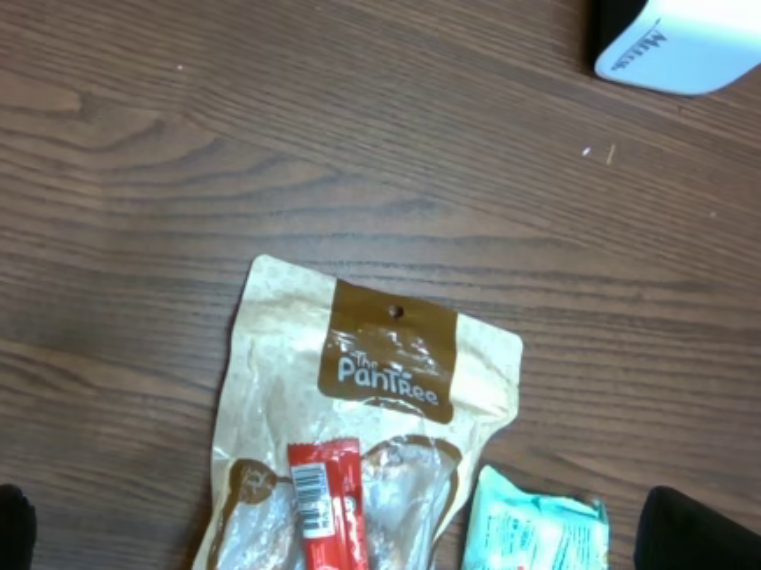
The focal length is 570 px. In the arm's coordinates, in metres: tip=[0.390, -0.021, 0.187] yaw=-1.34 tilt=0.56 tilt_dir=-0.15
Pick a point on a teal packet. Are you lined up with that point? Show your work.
Teal packet: at (539, 535)
Going straight down, the gripper lands at: (239, 411)
Error right in the image ~ 0.028 m
Error up in the image ~ 0.001 m
Image right, in the arm's axes = (cos(yaw), sin(yaw)) = (cos(-1.34), sin(-1.34)) = (0.229, -0.973)
Image up, in the arm's axes = (-sin(yaw), cos(yaw)) = (0.973, 0.229)
Move = error right * image right + error up * image up = 0.028 * (0.229, -0.973) + 0.001 * (0.973, 0.229) = (0.007, -0.027) m
Target = tip + move = (0.390, -0.021) + (0.007, -0.027) = (0.397, -0.048) m
Distance to move = sqrt(0.007**2 + (-0.027)**2) = 0.028 m
Lined up (within 0.02 m)? 0.028 >= 0.02, so no
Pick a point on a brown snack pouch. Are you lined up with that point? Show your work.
Brown snack pouch: at (363, 365)
Going straight down, the gripper lands at: (239, 411)
Error right in the image ~ 0.058 m
Error up in the image ~ 0.022 m
Image right, in the arm's axes = (cos(yaw), sin(yaw)) = (cos(-1.34), sin(-1.34)) = (0.229, -0.973)
Image up, in the arm's axes = (-sin(yaw), cos(yaw)) = (0.973, 0.229)
Move = error right * image right + error up * image up = 0.058 * (0.229, -0.973) + 0.022 * (0.973, 0.229) = (0.035, -0.051) m
Target = tip + move = (0.390, -0.021) + (0.035, -0.051) = (0.425, -0.072) m
Distance to move = sqrt(0.035**2 + (-0.051)**2) = 0.062 m
Lined up (within 0.02 m)? 0.062 >= 0.02, so no
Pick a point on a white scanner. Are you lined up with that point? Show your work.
White scanner: at (686, 44)
Going straight down, the gripper lands at: (239, 411)
Error right in the image ~ 0.228 m
Error up in the image ~ 0.194 m
Image right, in the arm's axes = (cos(yaw), sin(yaw)) = (cos(-1.34), sin(-1.34)) = (0.229, -0.973)
Image up, in the arm's axes = (-sin(yaw), cos(yaw)) = (0.973, 0.229)
Move = error right * image right + error up * image up = 0.228 * (0.229, -0.973) + 0.194 * (0.973, 0.229) = (0.241, -0.177) m
Target = tip + move = (0.390, -0.021) + (0.241, -0.177) = (0.631, -0.198) m
Distance to move = sqrt(0.241**2 + (-0.177)**2) = 0.299 m
Lined up (within 0.02 m)? 0.299 >= 0.02, so no
